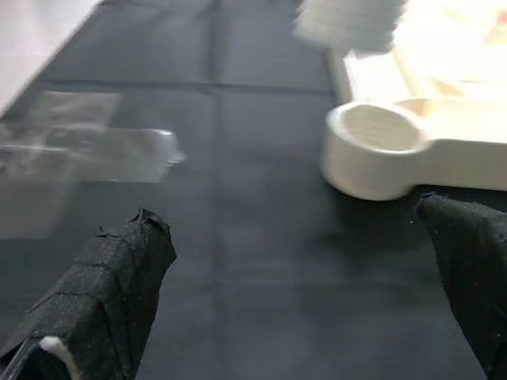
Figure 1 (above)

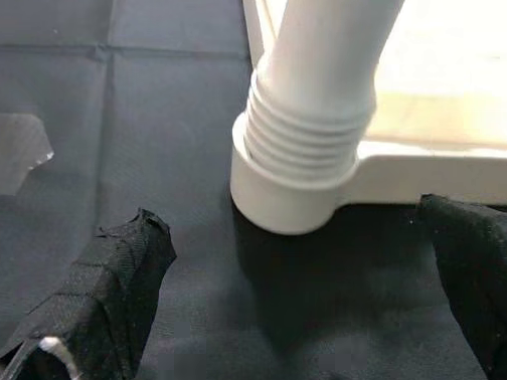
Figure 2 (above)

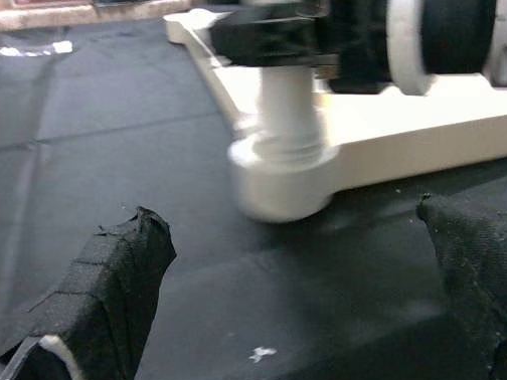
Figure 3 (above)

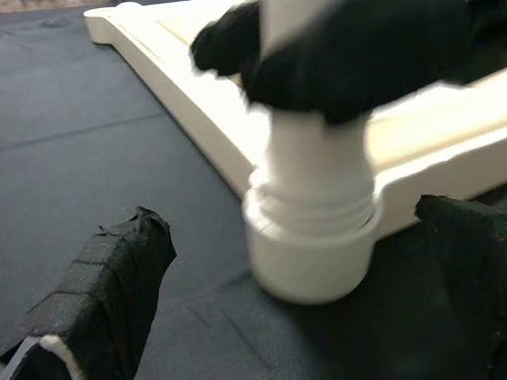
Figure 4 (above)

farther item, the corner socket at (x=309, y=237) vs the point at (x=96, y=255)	the corner socket at (x=309, y=237)
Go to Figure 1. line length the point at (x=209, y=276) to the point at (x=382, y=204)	10.8 centimeters
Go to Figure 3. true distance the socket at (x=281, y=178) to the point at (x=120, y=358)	14.8 centimeters
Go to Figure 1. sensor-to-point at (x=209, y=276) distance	18.3 centimeters
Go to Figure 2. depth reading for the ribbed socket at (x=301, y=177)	14.4 centimeters
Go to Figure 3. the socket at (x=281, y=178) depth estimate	21.5 centimeters
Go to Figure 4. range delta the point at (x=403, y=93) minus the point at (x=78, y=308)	2.6 centimeters
